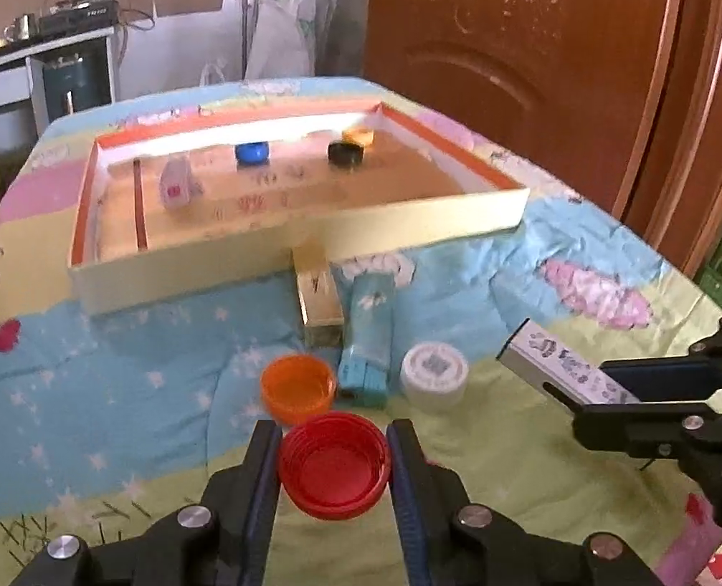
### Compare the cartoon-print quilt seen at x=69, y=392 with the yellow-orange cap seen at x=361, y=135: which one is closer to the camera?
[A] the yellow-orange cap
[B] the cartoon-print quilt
[B] the cartoon-print quilt

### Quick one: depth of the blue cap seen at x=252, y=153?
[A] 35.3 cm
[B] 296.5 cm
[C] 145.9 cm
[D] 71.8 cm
[A] 35.3 cm

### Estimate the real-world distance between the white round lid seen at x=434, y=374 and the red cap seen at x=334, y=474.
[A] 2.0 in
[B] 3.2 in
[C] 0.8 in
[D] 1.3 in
[B] 3.2 in

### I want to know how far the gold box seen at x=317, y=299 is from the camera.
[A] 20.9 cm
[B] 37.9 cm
[A] 20.9 cm

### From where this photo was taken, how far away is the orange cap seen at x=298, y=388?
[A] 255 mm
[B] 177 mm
[B] 177 mm

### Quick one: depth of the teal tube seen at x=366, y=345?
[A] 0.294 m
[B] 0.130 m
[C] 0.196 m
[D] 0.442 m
[C] 0.196 m

